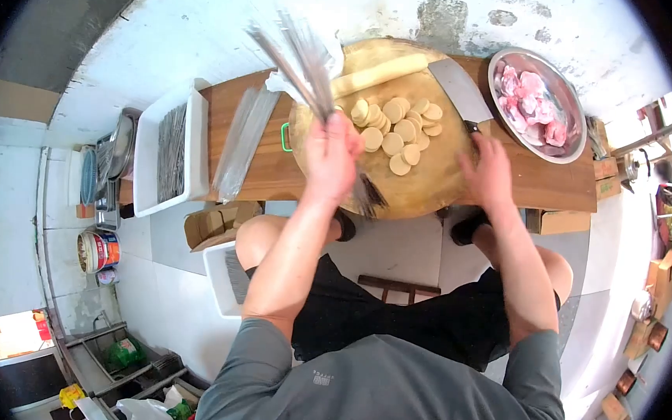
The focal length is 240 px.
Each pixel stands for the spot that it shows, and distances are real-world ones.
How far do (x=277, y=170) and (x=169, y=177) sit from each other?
0.40 meters

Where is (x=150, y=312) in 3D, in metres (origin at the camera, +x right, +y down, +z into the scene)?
(-1.409, 0.768, 1.298)

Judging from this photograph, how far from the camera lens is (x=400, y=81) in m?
0.50

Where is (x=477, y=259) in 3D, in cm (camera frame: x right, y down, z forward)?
(55.0, 18.6, 80.2)

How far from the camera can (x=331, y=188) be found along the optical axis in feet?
0.94

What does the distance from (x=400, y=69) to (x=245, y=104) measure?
45.5 centimetres

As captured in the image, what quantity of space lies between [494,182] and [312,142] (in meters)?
0.29

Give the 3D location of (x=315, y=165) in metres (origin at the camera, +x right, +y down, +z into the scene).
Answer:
(-0.023, -0.051, 0.275)

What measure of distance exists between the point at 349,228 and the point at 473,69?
26.09 inches

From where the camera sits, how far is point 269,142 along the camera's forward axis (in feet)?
2.09

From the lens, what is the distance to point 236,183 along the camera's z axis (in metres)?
0.65

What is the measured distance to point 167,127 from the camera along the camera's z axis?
2.232 feet

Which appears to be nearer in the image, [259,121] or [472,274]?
[259,121]

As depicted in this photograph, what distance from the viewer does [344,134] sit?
0.894ft

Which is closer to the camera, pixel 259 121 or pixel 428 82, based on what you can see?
pixel 428 82

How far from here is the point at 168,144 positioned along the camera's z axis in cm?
67.4

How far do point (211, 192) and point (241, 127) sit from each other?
222 millimetres

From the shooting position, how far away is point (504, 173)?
0.33 m

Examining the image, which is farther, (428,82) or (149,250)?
(149,250)

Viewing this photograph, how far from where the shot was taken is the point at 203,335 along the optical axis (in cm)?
127.9

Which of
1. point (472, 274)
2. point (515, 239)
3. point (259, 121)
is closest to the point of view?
point (515, 239)

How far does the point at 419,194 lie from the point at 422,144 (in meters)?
0.10

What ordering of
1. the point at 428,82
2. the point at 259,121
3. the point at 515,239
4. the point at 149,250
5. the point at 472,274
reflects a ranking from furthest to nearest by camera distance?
the point at 149,250 → the point at 472,274 → the point at 259,121 → the point at 428,82 → the point at 515,239
